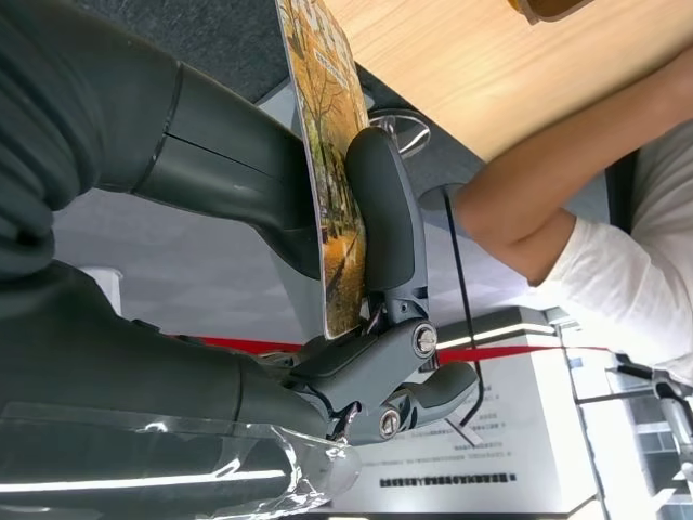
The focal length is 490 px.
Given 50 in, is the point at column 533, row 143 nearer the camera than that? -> yes
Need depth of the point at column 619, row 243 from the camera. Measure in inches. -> 24.4 in
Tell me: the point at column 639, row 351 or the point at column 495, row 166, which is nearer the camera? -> the point at column 495, row 166
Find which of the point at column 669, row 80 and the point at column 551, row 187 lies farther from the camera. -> the point at column 551, row 187
